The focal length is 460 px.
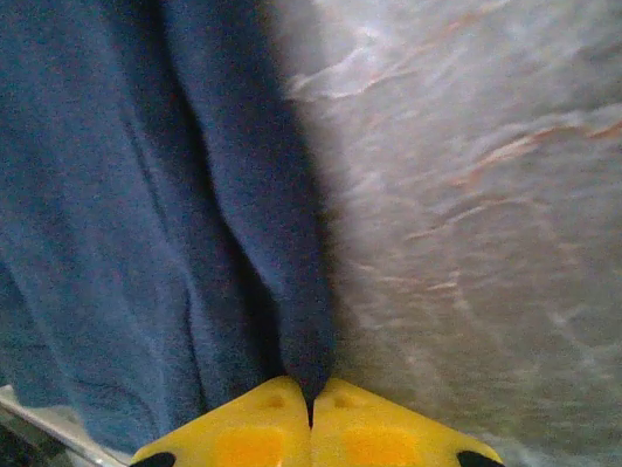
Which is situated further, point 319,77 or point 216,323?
point 216,323

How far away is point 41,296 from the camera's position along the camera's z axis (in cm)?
13.8

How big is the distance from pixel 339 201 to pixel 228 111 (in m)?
0.02

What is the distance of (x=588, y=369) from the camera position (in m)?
0.06

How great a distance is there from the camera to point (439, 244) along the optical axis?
6.4 cm

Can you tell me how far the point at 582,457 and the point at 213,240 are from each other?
6.6 centimetres

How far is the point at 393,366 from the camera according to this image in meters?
0.08

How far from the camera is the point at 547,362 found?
62 mm

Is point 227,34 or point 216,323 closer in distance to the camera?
point 227,34

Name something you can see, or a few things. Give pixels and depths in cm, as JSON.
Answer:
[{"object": "navy t-shirt", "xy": [133, 186], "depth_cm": 9.2}]

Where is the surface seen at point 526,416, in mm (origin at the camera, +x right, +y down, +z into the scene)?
(32, 27, 68)

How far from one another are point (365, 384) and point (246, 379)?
0.02 metres

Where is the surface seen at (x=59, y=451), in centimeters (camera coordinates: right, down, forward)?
(-16.4, 14.2, 29.8)

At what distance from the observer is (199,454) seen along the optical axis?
0.06m

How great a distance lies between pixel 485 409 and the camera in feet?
0.24

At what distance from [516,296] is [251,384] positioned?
0.174 ft

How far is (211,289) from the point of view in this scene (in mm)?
83
